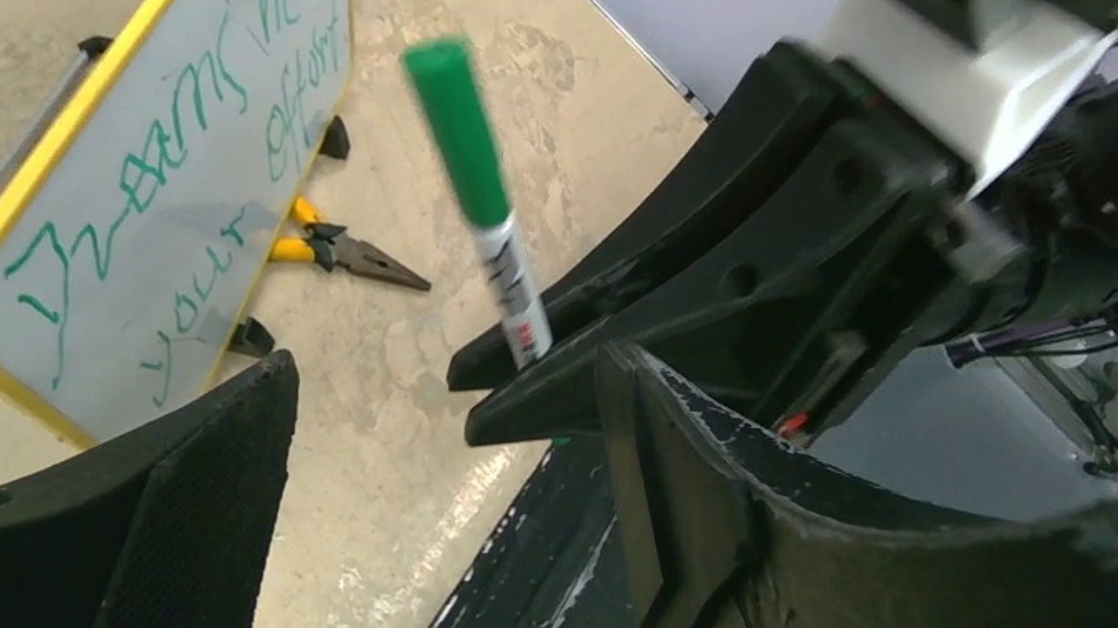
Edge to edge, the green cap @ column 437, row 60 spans 1.0 cm.
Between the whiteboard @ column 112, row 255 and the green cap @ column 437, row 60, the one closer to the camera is the green cap.
